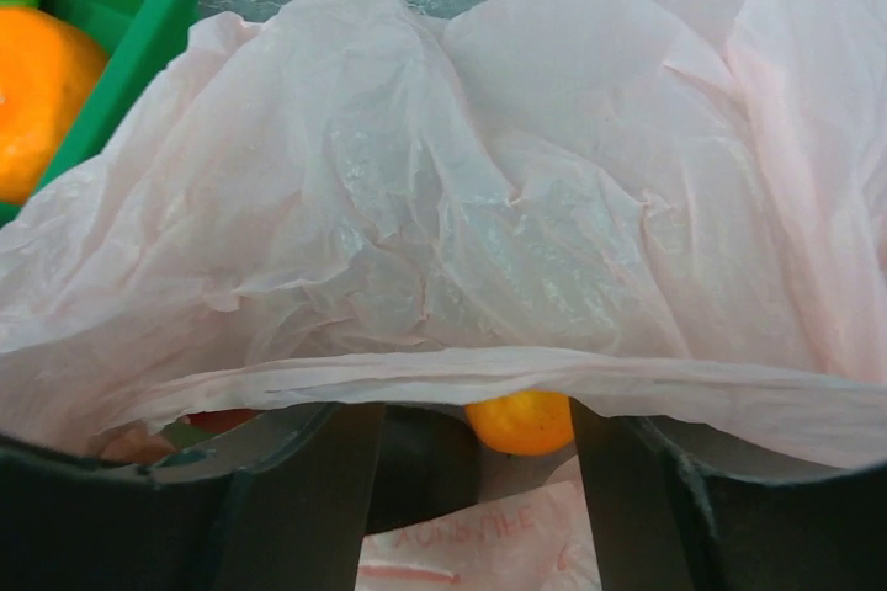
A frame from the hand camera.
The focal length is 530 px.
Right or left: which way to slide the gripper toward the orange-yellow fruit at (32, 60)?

Left.

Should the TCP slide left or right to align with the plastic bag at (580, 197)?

Right.

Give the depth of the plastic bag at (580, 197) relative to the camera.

4.4 in.

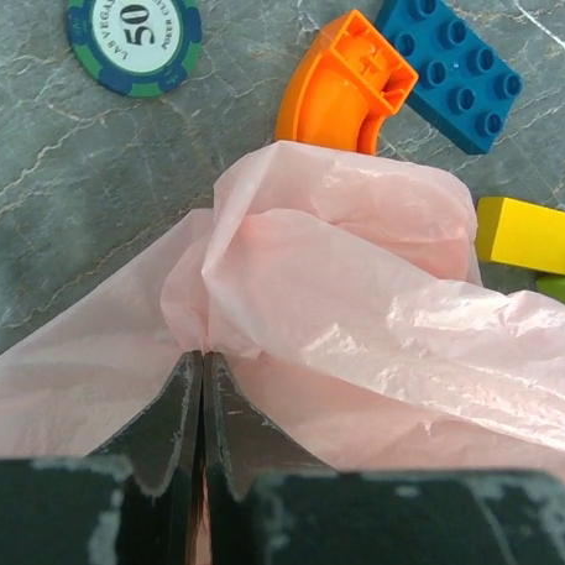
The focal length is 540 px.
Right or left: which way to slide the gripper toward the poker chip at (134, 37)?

Left.

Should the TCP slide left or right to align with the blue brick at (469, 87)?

Right.

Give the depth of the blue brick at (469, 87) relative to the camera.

7.4 in.

